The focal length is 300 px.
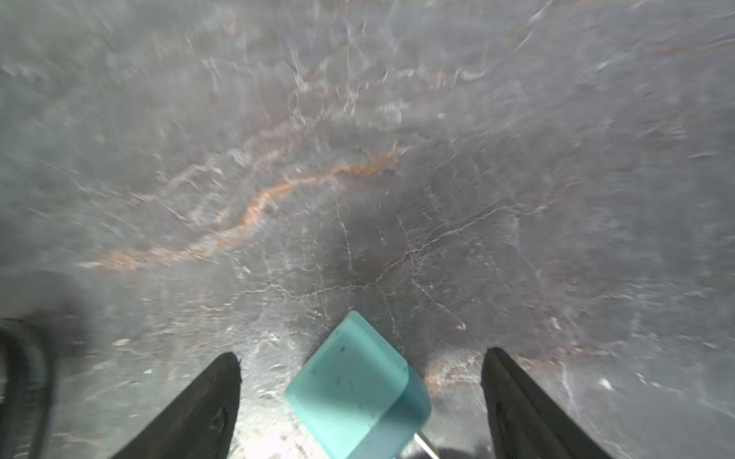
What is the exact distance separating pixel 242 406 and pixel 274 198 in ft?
0.312

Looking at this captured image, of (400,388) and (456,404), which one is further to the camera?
(456,404)

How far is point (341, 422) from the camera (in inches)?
4.60

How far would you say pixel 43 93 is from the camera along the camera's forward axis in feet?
0.526

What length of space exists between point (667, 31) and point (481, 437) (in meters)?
0.199

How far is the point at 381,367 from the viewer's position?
0.118m

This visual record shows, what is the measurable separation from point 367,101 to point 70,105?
17.1 cm

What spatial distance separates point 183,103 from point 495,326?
19.2cm

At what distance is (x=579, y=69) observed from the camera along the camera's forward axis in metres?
0.144

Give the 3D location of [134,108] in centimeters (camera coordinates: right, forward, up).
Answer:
(-13.1, 15.6, 6.3)

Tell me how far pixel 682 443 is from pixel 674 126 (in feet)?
0.423

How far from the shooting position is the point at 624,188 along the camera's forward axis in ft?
0.460

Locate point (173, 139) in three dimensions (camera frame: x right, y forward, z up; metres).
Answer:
(-0.106, 0.154, 0.046)

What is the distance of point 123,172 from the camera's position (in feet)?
0.509

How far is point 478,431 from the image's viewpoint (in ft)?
0.458

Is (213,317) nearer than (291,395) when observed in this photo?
No

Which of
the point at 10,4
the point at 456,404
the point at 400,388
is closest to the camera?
the point at 400,388

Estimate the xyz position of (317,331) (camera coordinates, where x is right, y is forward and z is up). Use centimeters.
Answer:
(-2.5, 14.6, -4.5)

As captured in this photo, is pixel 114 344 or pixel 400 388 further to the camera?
pixel 114 344

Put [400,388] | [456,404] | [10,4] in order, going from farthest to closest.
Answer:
[10,4]
[456,404]
[400,388]

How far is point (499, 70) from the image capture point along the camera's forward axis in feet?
0.479

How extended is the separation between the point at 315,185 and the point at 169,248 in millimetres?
83

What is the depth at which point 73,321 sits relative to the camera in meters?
0.153
